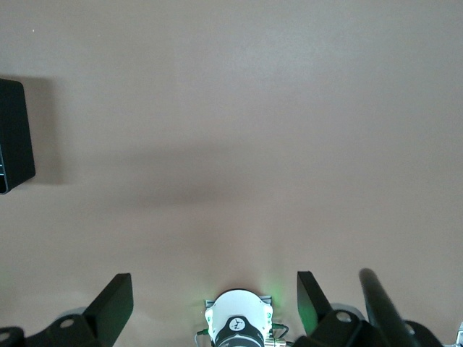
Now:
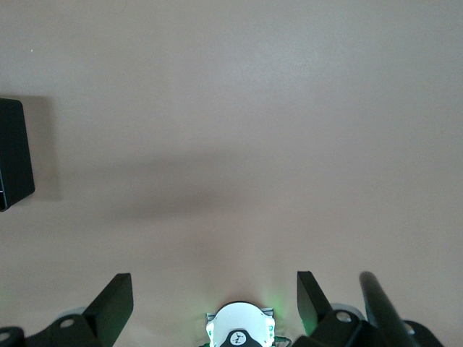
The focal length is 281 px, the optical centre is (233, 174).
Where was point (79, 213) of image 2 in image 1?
[80, 198]
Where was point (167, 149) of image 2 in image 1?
[170, 135]
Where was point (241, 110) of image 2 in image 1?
[245, 97]
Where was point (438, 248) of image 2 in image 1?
[435, 240]
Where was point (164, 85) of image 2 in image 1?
[168, 70]
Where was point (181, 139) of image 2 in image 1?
[185, 125]
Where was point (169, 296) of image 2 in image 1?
[169, 283]
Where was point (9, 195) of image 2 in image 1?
[10, 178]
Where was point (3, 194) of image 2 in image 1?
[4, 177]
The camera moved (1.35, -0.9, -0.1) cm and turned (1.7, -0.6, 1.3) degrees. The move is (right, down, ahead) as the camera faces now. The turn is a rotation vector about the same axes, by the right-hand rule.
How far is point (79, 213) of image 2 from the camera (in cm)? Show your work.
Same point in image 1: (80, 198)
Lens distortion: small
Corrected for the turn = (80, 198) rotated by (-1.7, 0.6, -1.3) degrees = (84, 210)
Disparity in x = 84 - 79 = 5 px, too small to triangulate
Depth ≈ 70.6 cm
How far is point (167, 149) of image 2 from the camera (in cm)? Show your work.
Same point in image 1: (170, 135)
Lens distortion: small
Corrected for the turn = (170, 135) rotated by (-1.7, 0.6, -1.3) degrees = (173, 145)
Disparity in x = 173 - 167 = 6 px, too small to triangulate
Depth ≈ 66.1 cm
